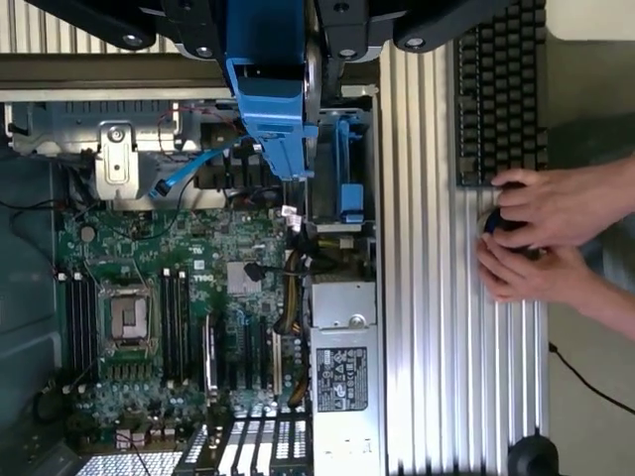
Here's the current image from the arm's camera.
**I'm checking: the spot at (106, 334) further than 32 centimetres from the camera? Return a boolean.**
true

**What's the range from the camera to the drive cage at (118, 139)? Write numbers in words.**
forty-four centimetres

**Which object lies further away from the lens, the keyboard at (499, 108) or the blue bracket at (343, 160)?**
the keyboard

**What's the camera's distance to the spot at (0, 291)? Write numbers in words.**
forty-two centimetres

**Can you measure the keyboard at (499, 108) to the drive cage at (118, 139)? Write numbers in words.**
forty-nine centimetres

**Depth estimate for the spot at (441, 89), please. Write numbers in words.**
fifty-six centimetres

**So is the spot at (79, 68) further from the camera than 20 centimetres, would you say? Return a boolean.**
true

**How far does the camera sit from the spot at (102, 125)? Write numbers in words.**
forty-four centimetres

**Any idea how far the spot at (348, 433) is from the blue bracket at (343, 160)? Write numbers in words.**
twenty-eight centimetres

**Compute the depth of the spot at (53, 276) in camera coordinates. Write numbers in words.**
fifty-one centimetres

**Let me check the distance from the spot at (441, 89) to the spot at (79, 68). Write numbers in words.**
forty-five centimetres

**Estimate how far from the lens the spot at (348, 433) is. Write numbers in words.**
thirty-nine centimetres

